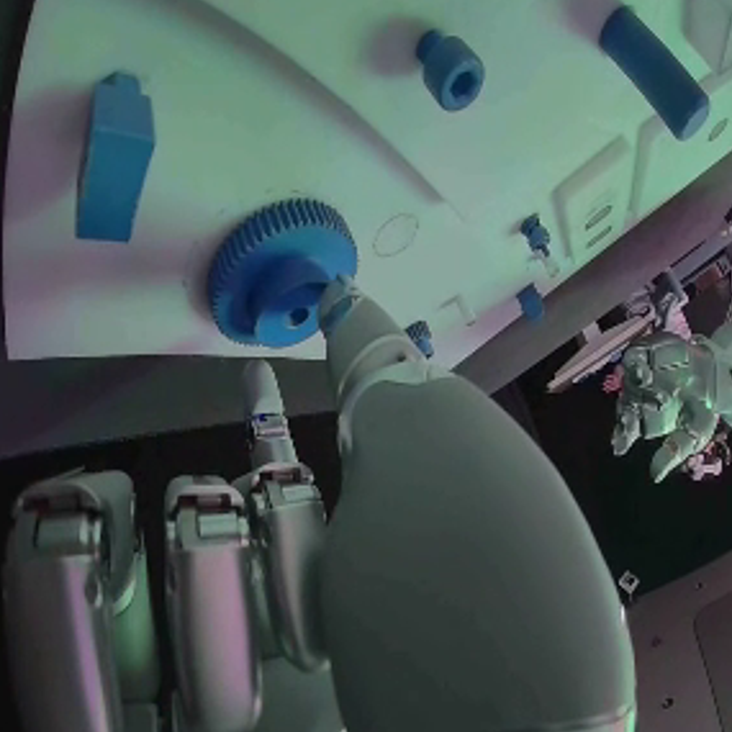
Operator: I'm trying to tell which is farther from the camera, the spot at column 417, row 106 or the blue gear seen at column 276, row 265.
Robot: The blue gear seen at column 276, row 265.
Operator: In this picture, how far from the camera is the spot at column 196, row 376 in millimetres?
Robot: 169 millimeters.
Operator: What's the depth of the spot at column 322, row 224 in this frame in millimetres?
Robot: 115 millimeters.
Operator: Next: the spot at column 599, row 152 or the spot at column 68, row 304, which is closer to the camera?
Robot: The spot at column 68, row 304.
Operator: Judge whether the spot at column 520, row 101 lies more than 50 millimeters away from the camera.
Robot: Yes.
